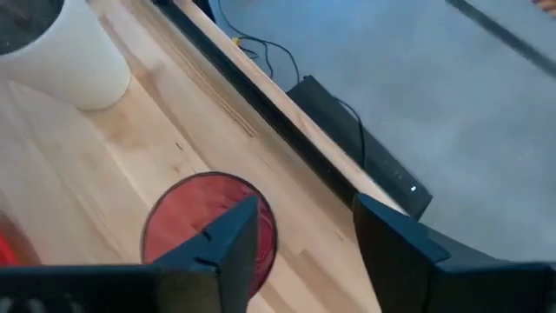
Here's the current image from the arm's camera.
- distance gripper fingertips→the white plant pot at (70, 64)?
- About 0.325 m
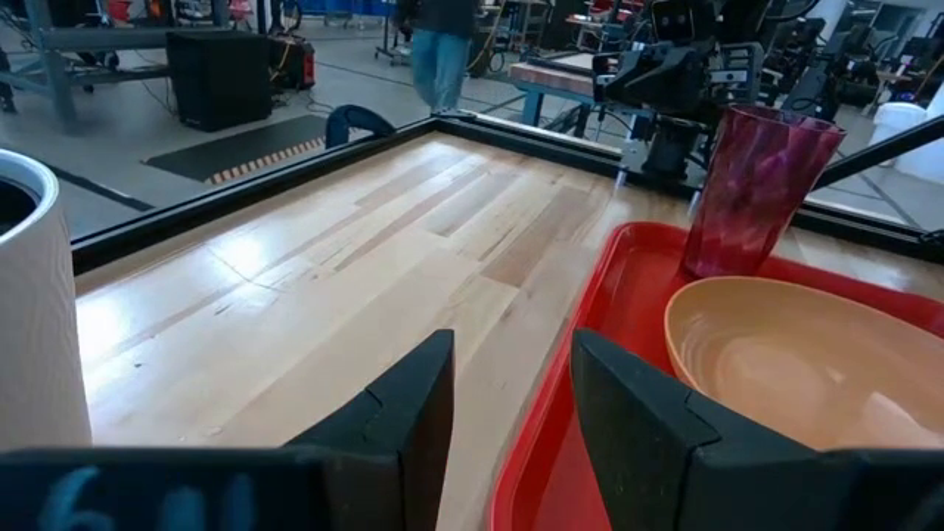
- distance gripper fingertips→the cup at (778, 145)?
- About 0.361 m
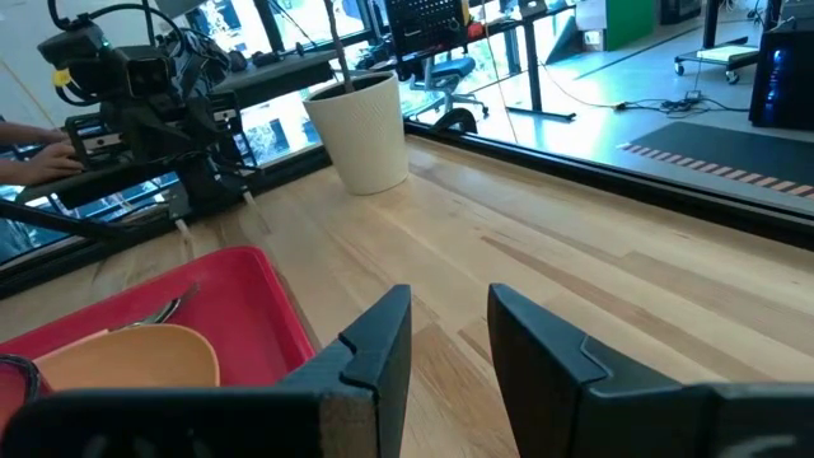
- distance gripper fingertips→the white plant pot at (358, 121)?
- About 0.439 m
